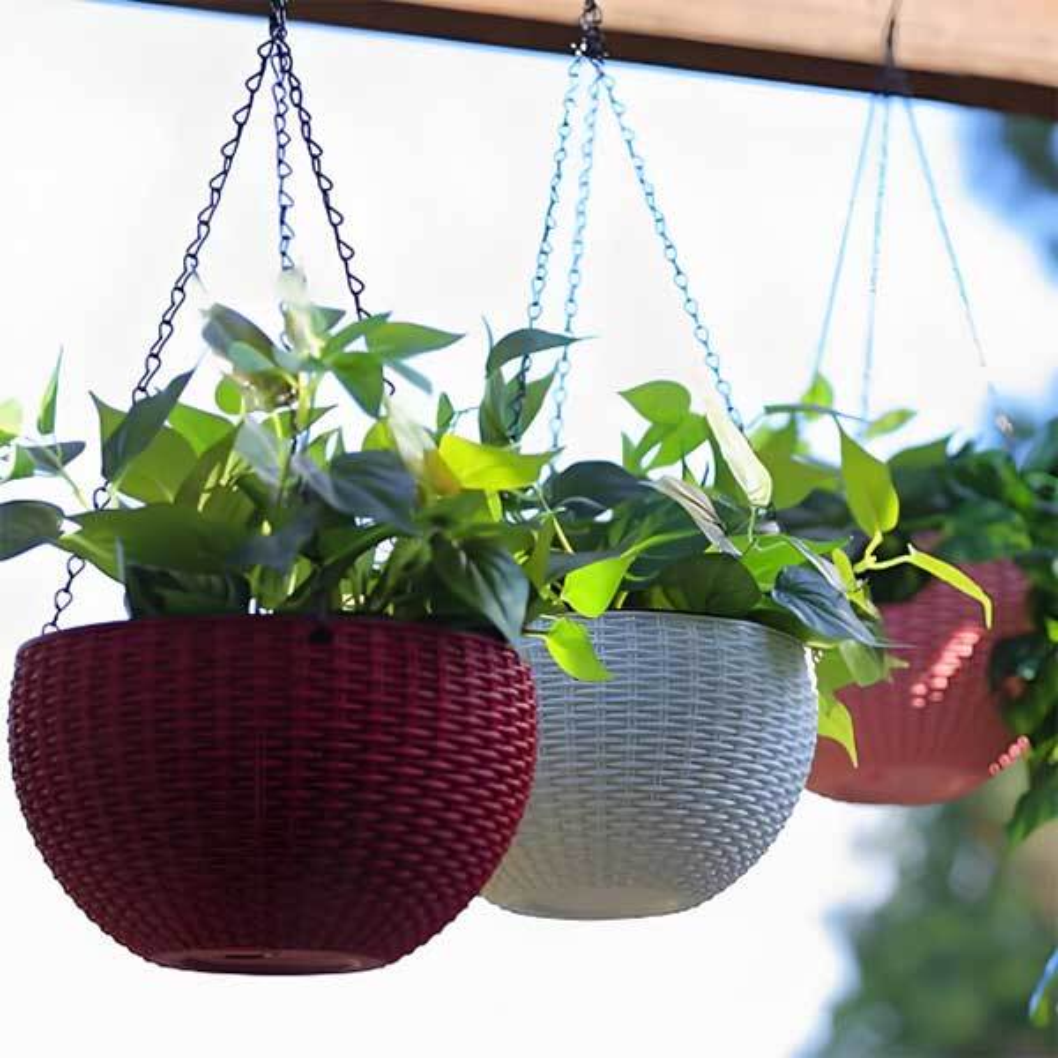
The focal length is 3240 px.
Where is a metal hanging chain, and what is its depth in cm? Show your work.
Pixel: (173, 302)
Edges: (52, 630), (268, 43)
Size in the image = √((268 − 52)² + (630 − 43)²) = 625 px
Physical size ≈ 33.7 cm
Depth = focal length × physical size / size in the image = 3240 × 33.7 / 625 = 174.7 cm
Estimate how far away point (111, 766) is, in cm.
153.9
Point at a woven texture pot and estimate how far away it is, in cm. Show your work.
Pixel: (662, 767)
Edges: (531, 912), (778, 633)
Size in the image = √((778 − 531)² + (912 − 633)²) = 373 px
Physical size ≈ 20.2 cm
Depth = focal length × physical size / size in the image = 3240 × 20.2 / 373 = 175.5 cm
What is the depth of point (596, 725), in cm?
175.3
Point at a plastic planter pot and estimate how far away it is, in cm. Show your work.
Pixel: (272, 783)
Edges: (14, 780), (529, 783)
Size in the image = √((529 − 14)² + (783 − 780)²) = 515 px
Physical size ≈ 24.5 cm
Depth = focal length × physical size / size in the image = 3240 × 24.5 / 515 = 154.1 cm
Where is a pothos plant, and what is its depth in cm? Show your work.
Pixel: (720, 543)
Edges: (547, 480), (988, 614)
Size in the image = √((988 − 547)² + (614 − 480)²) = 461 px
Physical size ≈ 25.3 cm
Depth = focal length × physical size / size in the image = 3240 × 25.3 / 461 = 177.8 cm
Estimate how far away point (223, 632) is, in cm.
152.8
